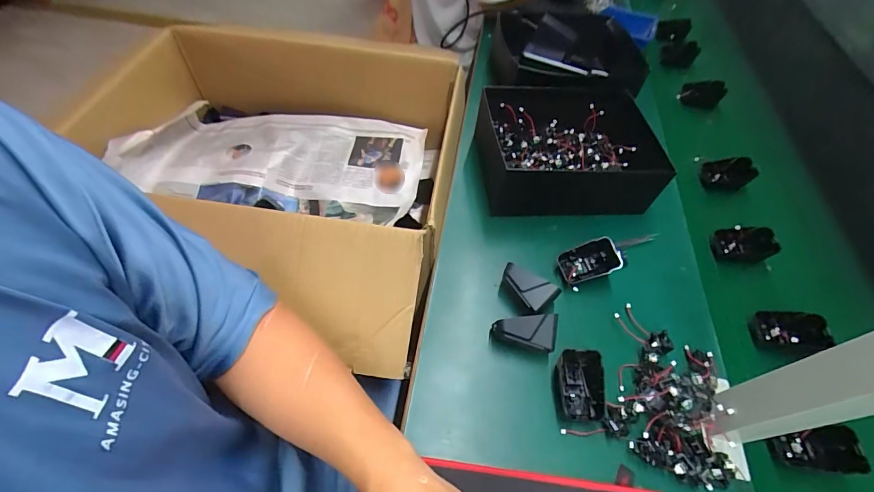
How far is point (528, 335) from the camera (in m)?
0.425
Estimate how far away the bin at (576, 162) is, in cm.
59.0
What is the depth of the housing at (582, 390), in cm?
41.5
